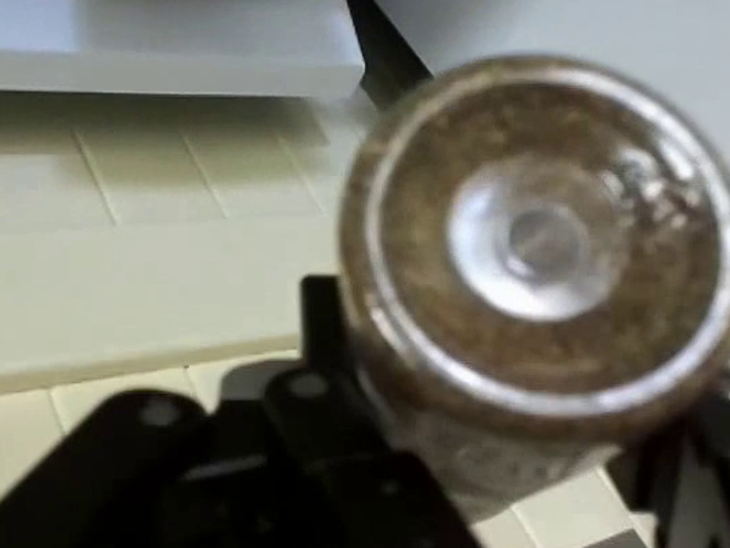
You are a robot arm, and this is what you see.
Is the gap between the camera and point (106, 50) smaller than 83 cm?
yes
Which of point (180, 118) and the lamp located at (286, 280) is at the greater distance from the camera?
not in this picture
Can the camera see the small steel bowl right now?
no
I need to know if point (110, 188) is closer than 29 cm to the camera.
no
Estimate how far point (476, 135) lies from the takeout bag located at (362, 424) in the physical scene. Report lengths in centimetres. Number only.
not in view
